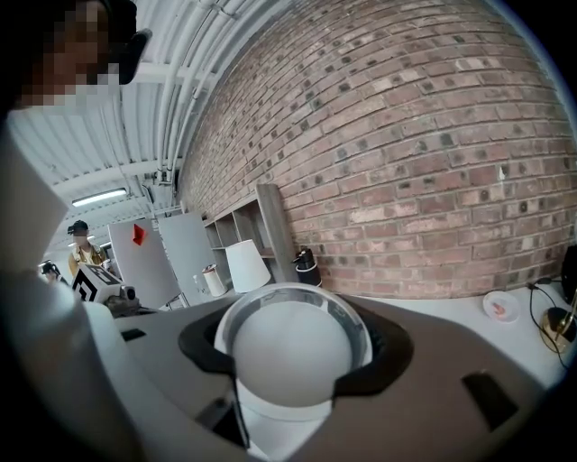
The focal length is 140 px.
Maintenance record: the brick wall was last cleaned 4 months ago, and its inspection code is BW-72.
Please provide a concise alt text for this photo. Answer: A wide-angle view from a gripper shows a round, metallic-rimmed object held before a white table and a brick wall.
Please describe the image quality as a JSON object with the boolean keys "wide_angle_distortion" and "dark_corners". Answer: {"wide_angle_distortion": true, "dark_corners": true}
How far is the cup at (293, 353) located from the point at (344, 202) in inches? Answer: That's roughly 19.0 inches.
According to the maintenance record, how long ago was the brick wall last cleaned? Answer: 4 months ago
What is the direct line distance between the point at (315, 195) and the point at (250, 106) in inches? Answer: About 27.0 inches.
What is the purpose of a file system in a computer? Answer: A file system organises how data is stored, named and retrieved on a storage device.
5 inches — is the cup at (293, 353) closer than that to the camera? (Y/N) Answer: Y
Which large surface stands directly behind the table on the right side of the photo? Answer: A brick wall
